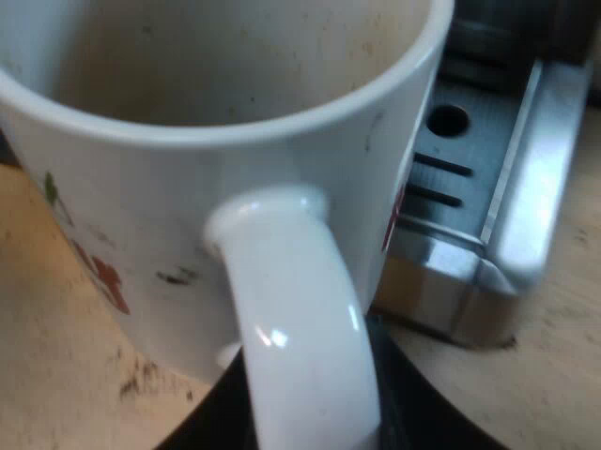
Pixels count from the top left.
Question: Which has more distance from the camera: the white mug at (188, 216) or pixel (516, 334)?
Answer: The more distant is pixel (516, 334).

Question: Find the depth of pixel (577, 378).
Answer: The depth is 10.3 inches.

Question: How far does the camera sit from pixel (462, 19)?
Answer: Around 10.6 inches.

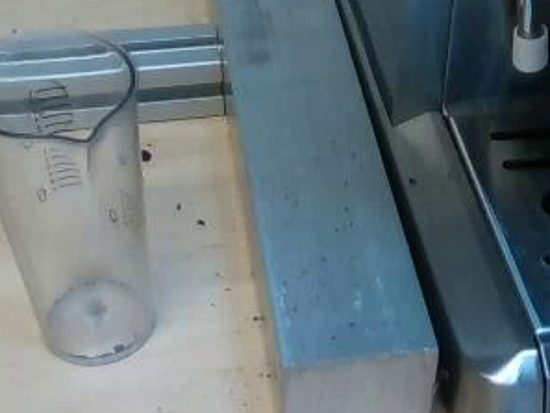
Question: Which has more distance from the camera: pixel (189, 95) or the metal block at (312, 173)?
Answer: The more distant is pixel (189, 95).

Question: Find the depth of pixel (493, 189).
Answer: The depth is 15.4 inches.

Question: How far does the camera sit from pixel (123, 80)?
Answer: Around 14.4 inches.

